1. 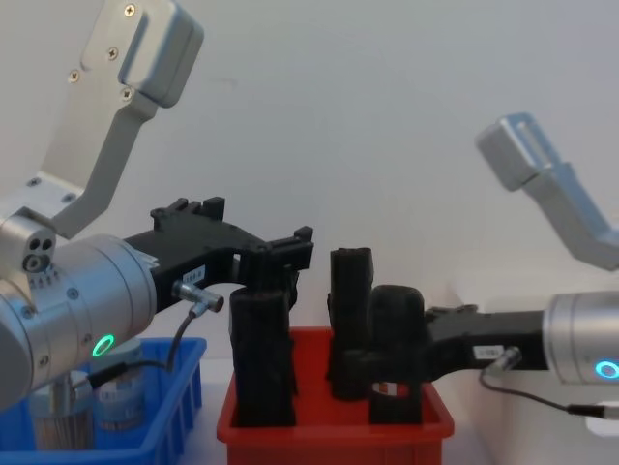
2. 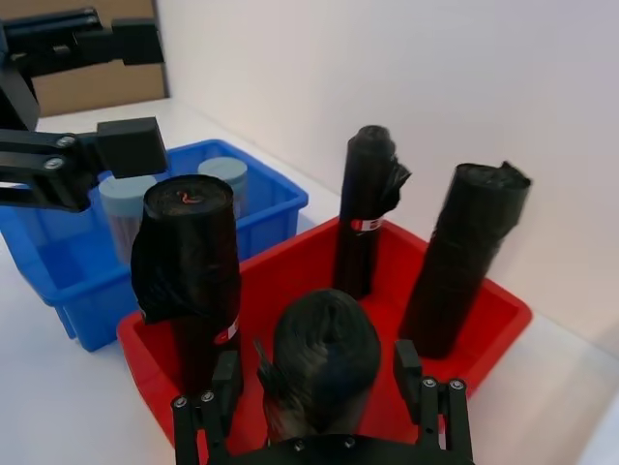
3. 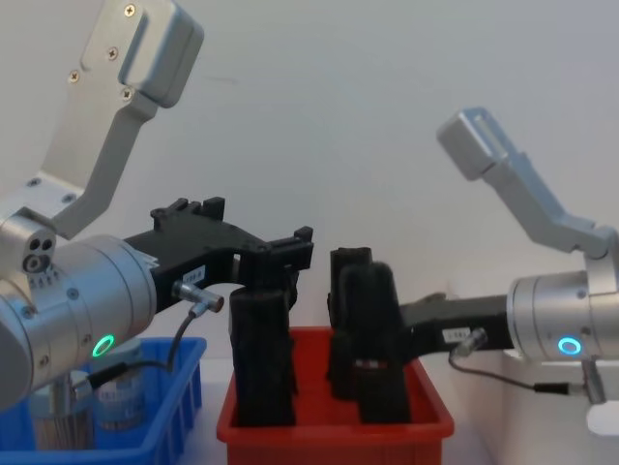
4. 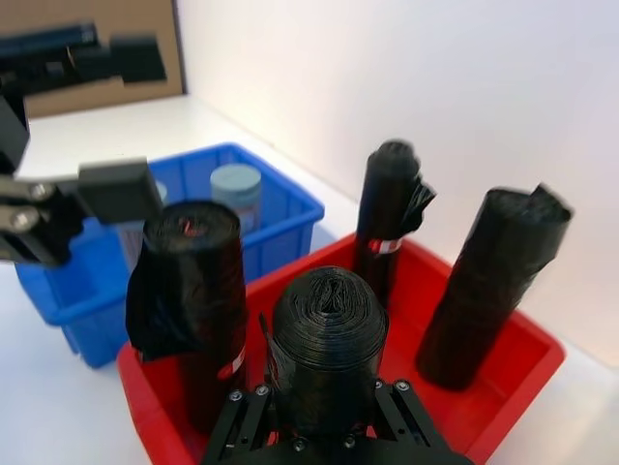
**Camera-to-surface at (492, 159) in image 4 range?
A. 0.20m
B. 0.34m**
B

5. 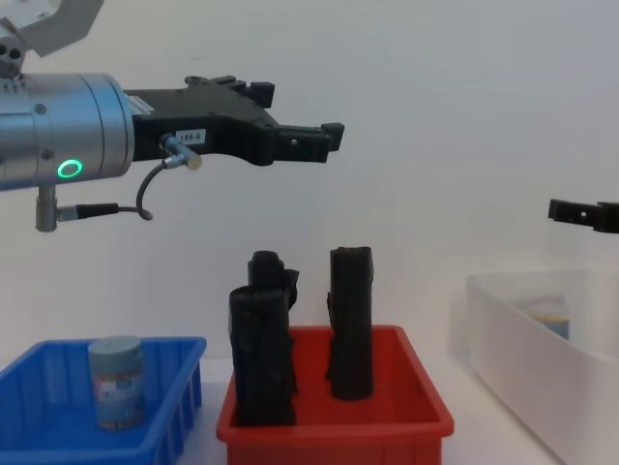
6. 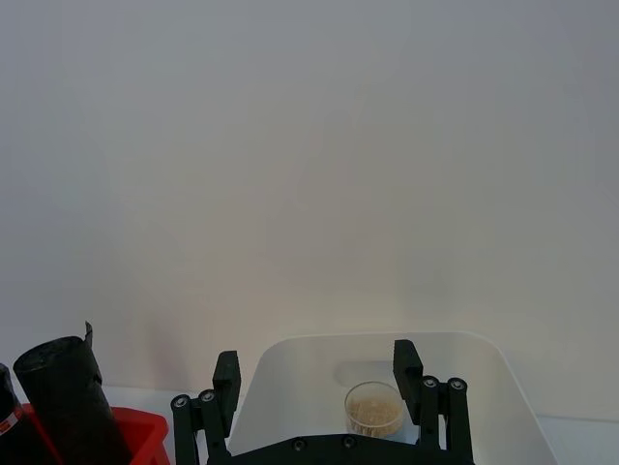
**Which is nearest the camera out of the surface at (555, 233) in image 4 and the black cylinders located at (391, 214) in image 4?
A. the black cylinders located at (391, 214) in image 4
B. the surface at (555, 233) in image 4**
B

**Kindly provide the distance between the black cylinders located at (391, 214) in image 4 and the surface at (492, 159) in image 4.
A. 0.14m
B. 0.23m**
A

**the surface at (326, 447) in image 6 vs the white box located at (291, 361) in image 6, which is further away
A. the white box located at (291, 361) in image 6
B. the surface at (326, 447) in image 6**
A

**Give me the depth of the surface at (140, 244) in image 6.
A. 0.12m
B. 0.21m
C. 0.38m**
C

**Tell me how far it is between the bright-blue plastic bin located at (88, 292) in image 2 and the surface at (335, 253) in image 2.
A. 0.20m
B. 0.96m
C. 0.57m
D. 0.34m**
A

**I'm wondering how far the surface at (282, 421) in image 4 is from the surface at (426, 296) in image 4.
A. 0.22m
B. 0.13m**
A

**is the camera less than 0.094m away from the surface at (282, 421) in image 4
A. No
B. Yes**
A

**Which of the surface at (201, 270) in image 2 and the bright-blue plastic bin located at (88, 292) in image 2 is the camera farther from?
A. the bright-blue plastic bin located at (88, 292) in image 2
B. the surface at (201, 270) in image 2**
A

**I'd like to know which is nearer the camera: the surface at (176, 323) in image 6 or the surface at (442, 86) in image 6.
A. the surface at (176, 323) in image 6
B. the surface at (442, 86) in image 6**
B

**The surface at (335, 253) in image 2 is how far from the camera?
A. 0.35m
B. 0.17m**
A

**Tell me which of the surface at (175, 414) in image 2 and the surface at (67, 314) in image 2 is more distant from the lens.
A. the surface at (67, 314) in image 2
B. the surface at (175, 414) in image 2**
A

